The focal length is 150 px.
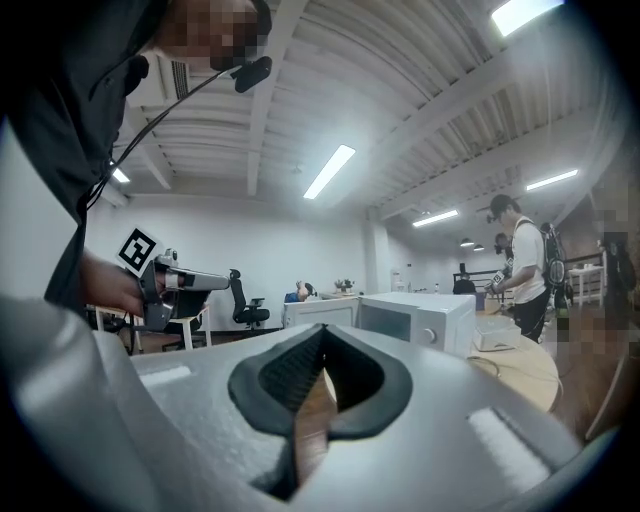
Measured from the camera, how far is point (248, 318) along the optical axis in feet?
6.933

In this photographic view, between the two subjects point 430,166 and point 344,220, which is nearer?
point 430,166

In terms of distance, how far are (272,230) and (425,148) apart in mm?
2994

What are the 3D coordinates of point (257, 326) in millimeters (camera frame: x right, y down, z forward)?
(-1174, 1314, 2394)

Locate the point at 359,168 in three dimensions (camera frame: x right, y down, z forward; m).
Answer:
(0.572, -1.350, 2.221)

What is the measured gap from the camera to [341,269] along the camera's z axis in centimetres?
341.9

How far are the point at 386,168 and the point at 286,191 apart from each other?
2036 mm

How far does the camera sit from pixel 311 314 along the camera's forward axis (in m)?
0.589

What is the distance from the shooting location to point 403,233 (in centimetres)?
440.7

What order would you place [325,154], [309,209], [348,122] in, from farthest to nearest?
1. [309,209]
2. [325,154]
3. [348,122]

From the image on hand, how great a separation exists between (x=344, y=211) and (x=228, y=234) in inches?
103.46

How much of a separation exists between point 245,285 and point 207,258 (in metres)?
0.850

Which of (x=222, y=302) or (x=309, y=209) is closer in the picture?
(x=222, y=302)

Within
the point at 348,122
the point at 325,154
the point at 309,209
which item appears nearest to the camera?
the point at 348,122

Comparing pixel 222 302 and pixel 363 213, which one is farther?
pixel 363 213

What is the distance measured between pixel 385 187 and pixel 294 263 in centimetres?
246.3

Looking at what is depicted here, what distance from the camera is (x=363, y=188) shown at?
2998 mm

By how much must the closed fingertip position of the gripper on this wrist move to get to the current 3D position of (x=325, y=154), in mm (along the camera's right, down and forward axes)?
(31, -1545, 1966)

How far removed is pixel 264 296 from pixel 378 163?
9.473ft

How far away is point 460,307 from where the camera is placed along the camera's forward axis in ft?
1.140

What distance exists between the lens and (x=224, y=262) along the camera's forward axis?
243.8 centimetres

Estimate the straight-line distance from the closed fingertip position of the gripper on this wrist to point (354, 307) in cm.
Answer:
62.4

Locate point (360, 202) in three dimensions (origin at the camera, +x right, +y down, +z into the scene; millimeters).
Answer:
(913, -1245, 3618)

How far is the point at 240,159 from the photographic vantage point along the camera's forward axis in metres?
2.045

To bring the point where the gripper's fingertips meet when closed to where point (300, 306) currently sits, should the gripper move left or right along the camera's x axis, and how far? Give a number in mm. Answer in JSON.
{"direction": "left", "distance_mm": 85}

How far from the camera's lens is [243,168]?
2259 mm

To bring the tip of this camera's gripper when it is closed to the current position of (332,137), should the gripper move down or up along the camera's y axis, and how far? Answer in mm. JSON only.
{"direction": "up", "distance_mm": 1607}
